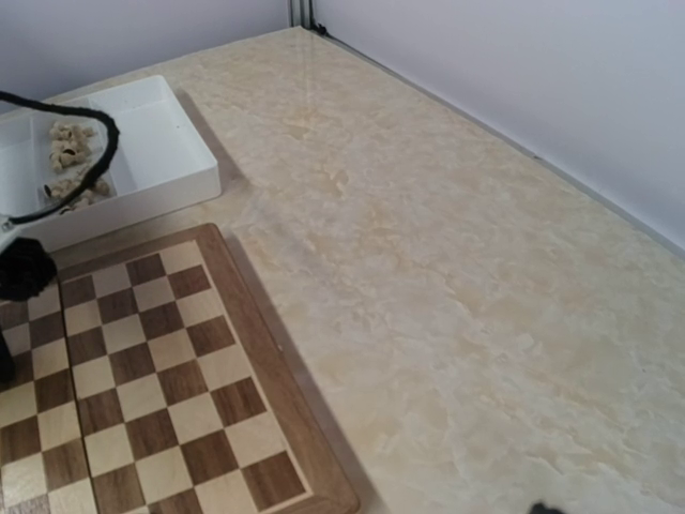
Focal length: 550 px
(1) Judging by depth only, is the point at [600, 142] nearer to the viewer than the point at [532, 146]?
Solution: Yes.
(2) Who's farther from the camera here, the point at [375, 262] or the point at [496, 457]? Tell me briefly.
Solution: Farther: the point at [375, 262]
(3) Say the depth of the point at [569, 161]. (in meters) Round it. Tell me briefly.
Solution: That's 0.59 m.
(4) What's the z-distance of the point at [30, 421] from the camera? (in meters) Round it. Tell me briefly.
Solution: It's 0.33 m away.
